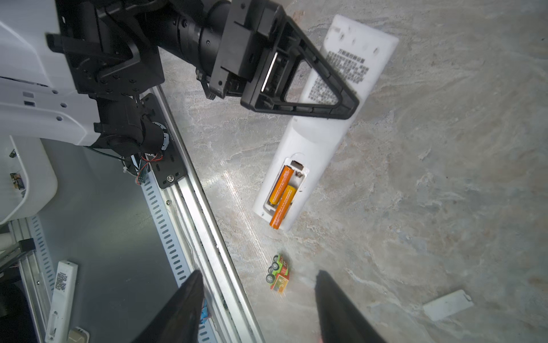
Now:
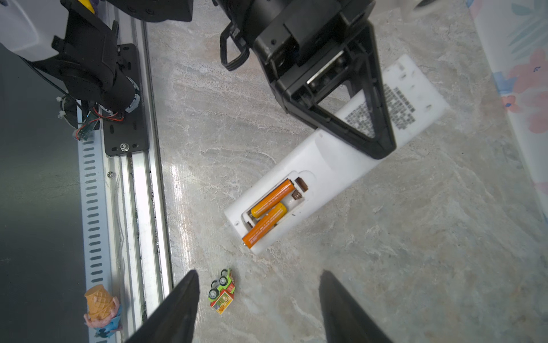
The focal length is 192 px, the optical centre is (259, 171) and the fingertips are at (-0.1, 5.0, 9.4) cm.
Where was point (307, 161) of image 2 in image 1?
[293, 145]
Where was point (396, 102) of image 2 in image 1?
[345, 62]
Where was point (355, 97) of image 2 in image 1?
[310, 76]
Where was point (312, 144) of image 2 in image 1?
[292, 130]
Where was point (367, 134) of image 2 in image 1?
[330, 102]
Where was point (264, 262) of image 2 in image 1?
[310, 241]
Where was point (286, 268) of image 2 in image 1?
[333, 242]
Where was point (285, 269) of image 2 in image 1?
[332, 243]
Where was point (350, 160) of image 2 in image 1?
[327, 129]
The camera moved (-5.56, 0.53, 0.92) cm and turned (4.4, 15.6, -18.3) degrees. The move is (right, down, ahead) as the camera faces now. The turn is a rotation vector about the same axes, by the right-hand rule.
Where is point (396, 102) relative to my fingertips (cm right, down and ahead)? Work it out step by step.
In image 1: (345, 62)
Lens distortion: small
Corrected for the turn = (345, 62) rotated by (-4.4, -15.6, 18.3) degrees = (310, 110)
Disparity in x = 310 - 396 = -86 px
Pixels from centre = 310 - 259 = 51 px
Depth = (focal length · move right - pixels from centre · move ahead) / disparity = (192 · (-5.56) - 51 · 0.92) / (-86) = (-1067.52 - 46.92) / (-86) = -1114.44 / (-86) = 13.0 cm
Right of the camera ≈ 9.3 cm
Down from the camera ≈ -4.4 cm
From the fingertips = (right, down, depth) - fingertips = (9.3, -4.4, 13.0) - (-0.1, 5.0, 9.4) = (9.4, -9.4, 3.6) cm
Is that point where the fingertips would close? no
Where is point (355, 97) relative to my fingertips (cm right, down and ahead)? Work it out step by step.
In image 1: (310, 76)
Lens distortion: small
Corrected for the turn = (310, 76) rotated by (-4.4, -15.6, 18.3) degrees = (279, 109)
Disparity in x = 279 - 355 = -76 px
Pixels from centre = 279 - 259 = 20 px
Depth = (focal length · move right - pixels from centre · move ahead) / disparity = (192 · (-5.56) - 20 · 0.92) / (-76) = (-1067.52 - 18.4) / (-76) = -1085.92 / (-76) = 14.3 cm
Right of the camera ≈ 7.2 cm
Down from the camera ≈ -5.2 cm
From the fingertips = (right, down, depth) - fingertips = (7.2, -5.2, 14.3) - (-0.1, 5.0, 9.4) = (7.3, -10.2, 4.9) cm
Is that point where the fingertips would close? no
